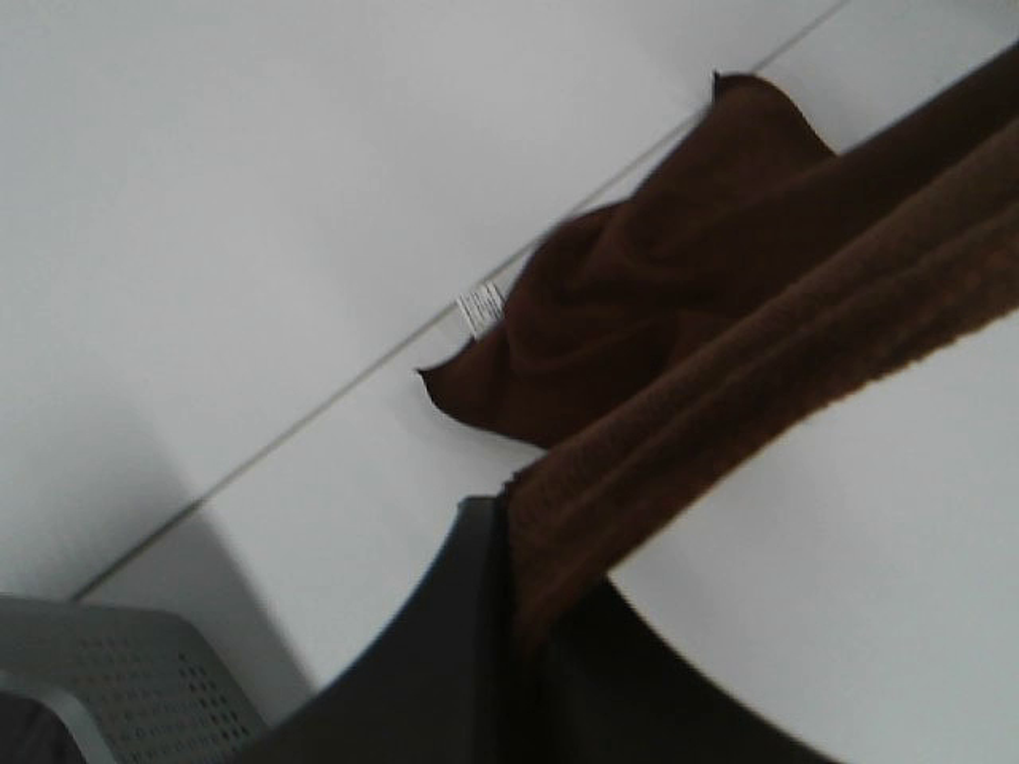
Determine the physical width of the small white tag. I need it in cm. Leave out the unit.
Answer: 2.9
